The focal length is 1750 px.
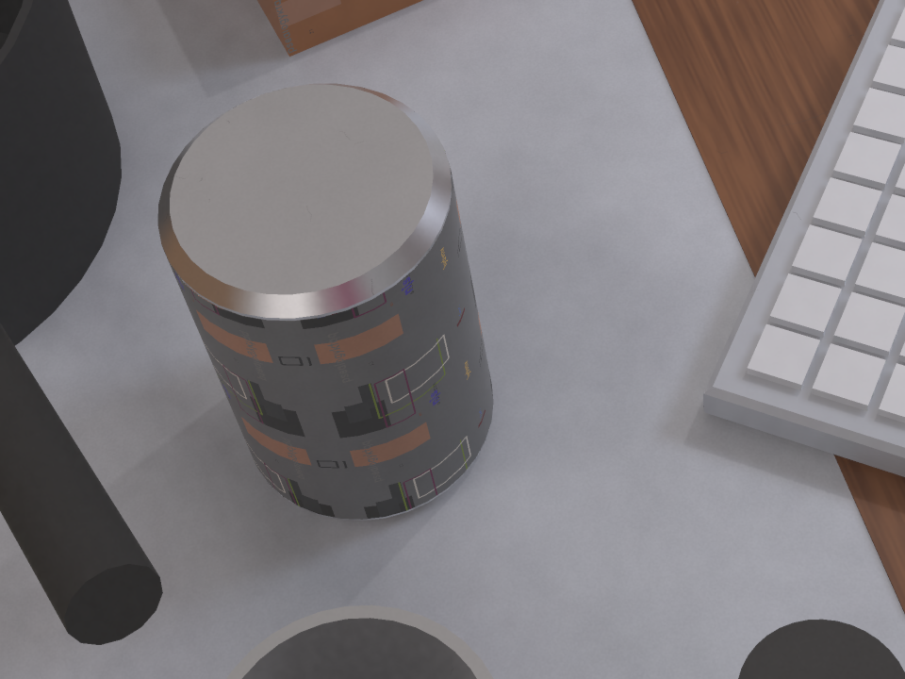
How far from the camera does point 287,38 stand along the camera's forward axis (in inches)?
23.66

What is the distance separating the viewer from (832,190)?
20.73 inches

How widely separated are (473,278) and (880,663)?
26.1 cm

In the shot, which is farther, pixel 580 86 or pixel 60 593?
pixel 580 86

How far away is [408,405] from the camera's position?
45.8 cm

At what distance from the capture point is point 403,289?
42.1 centimetres

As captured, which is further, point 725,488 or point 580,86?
point 580,86

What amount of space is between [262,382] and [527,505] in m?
0.096

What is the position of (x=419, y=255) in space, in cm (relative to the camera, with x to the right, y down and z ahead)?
(-0.8, -2.0, 42.0)

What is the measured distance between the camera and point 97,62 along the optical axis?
619mm

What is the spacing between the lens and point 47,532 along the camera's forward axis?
372 millimetres

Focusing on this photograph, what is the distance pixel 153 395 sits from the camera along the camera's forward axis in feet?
1.761

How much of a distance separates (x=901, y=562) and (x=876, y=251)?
0.094m

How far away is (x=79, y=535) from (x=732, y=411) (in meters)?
0.206

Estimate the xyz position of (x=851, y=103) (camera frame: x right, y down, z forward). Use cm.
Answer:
(12.5, -7.4, 54.8)

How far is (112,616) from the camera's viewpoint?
37.0 centimetres

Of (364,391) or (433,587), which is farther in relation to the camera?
(433,587)
